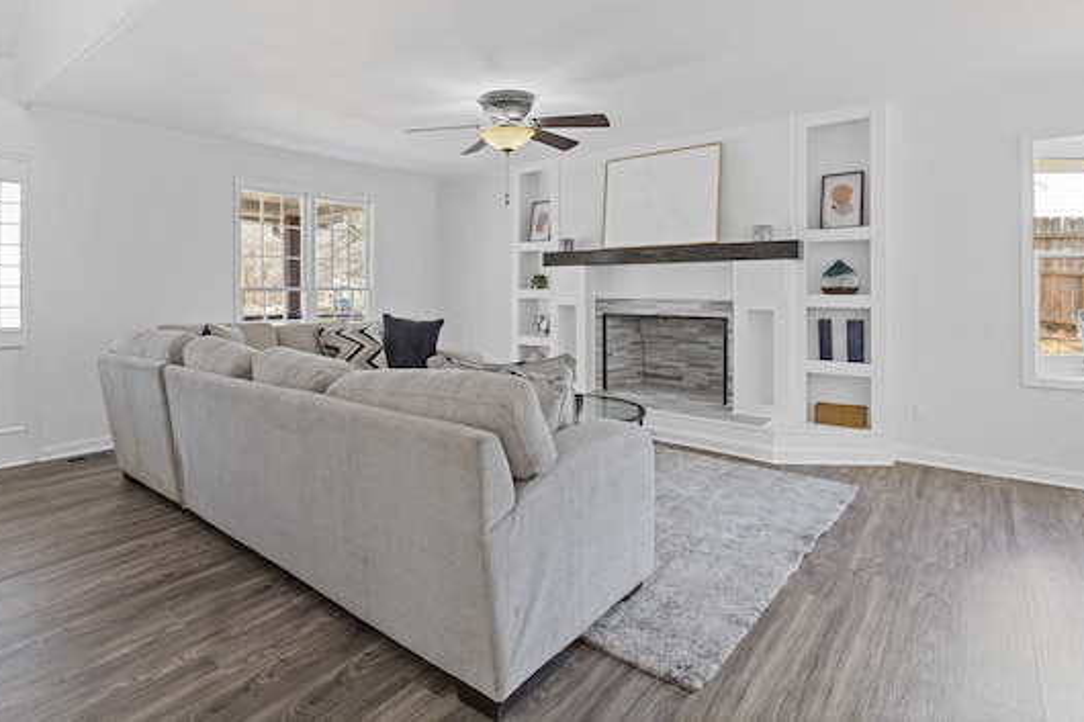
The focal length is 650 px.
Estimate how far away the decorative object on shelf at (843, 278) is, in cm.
480.1
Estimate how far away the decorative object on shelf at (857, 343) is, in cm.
477.0
